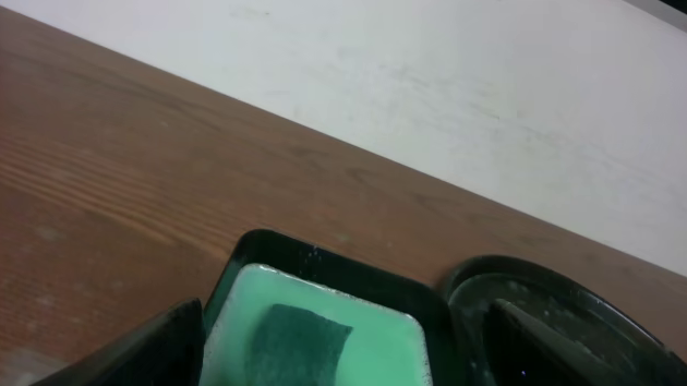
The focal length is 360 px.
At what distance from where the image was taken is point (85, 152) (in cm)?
35.2

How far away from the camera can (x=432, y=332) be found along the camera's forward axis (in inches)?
12.35

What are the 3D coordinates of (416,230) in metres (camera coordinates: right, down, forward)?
(0.095, 0.049, 0.467)

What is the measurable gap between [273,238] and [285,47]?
14.41 inches

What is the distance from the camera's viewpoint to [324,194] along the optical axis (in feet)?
1.494

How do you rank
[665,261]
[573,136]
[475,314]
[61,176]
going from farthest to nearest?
[665,261], [573,136], [475,314], [61,176]

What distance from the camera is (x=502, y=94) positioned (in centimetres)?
56.2

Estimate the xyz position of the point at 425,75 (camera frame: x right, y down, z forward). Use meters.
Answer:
(0.129, -0.184, 0.555)

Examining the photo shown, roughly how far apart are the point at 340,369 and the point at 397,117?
0.428 m

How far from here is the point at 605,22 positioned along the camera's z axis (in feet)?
1.666

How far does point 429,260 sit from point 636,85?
447 millimetres

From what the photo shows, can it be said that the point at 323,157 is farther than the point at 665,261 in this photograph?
No

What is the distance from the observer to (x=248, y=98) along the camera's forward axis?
59.1cm

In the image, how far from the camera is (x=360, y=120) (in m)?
0.598

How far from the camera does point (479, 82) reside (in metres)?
0.555

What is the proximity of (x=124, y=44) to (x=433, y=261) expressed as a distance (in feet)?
1.883

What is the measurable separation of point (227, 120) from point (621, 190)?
68.6 centimetres

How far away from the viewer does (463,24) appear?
0.518m

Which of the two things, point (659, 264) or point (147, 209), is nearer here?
point (147, 209)

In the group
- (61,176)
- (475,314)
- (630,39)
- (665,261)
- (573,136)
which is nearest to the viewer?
(61,176)

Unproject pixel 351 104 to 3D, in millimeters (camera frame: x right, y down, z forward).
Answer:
(13, -147, 585)

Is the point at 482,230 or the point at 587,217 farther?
the point at 587,217

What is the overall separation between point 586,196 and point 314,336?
603 millimetres
